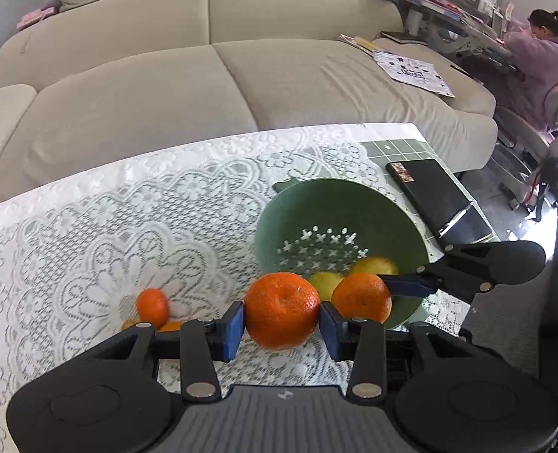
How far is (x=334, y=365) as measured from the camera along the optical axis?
285 millimetres

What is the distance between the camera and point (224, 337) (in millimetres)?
99

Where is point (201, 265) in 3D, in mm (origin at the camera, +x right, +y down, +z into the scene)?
(-98, 48, 345)

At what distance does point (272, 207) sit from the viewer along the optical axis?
311mm

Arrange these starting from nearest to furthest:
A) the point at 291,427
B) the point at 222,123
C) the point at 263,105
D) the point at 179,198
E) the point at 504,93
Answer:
the point at 291,427
the point at 179,198
the point at 222,123
the point at 263,105
the point at 504,93

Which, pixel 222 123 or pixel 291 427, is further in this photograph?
pixel 222 123

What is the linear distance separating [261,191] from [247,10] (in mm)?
932

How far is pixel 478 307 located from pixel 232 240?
307 millimetres

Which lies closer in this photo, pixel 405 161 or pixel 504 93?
pixel 405 161

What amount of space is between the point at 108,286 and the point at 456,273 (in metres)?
0.37

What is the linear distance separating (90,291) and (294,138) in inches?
17.16

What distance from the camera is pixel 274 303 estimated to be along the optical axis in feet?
0.46

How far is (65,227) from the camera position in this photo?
0.35m

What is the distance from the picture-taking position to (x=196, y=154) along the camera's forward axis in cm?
47.1

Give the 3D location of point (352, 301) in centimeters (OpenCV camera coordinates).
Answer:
(5.3, 5.4, 19.3)

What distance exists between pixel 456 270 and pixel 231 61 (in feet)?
2.78

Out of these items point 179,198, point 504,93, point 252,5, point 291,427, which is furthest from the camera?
point 504,93

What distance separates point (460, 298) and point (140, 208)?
41.1cm

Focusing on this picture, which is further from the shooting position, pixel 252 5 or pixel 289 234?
pixel 252 5

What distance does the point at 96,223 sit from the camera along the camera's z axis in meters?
0.36

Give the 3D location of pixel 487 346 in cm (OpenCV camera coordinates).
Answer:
(9.9, 5.6, 9.8)

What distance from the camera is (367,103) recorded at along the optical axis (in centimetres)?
67.2

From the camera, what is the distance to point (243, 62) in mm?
742
